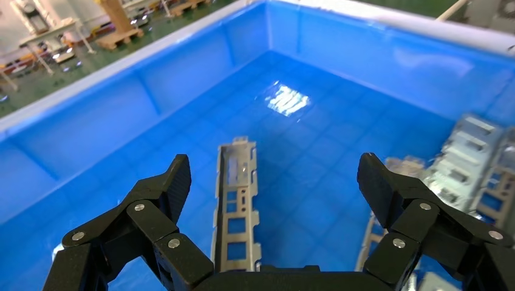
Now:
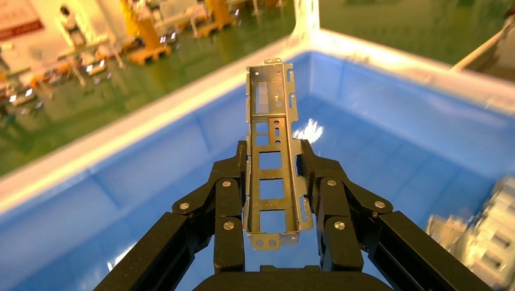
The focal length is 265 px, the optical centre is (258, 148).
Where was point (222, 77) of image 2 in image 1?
[174, 37]
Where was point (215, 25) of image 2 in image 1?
[188, 3]
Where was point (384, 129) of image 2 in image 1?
[346, 78]
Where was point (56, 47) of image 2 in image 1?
[16, 34]
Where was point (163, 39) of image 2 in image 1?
[134, 21]
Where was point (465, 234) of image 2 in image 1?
[422, 171]
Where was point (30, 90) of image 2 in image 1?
out of view
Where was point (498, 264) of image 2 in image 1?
[454, 198]
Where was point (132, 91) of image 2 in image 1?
hidden
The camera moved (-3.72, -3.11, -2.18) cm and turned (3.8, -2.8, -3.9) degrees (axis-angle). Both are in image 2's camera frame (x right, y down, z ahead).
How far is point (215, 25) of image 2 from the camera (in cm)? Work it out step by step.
In image 1: (188, 3)
Lens distortion: small
With the camera's turn undone = (188, 3) rotated by (-3.8, 2.8, 3.9) degrees = (213, 23)
Shift in x = 213 - 215 = -2 px, too small to triangulate
Depth by eye ~ 401.2 cm
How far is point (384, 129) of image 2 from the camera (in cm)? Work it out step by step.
In image 1: (346, 78)
Lens distortion: small
With the camera's turn undone = (346, 78) rotated by (-3.8, 2.8, 3.9) degrees = (363, 102)
Shift in y = 102 - 129 = -27 px
Pixels from centre = 102 - 148 = -46 px
Depth = (focal length * move down - pixels from centre * move ahead) / shift = (265 * (-3.11) - (-46) * (-2.18)) / (-27) = (-824.15 - 100.28) / (-27) = -924.43 / (-27) = 34.2 cm
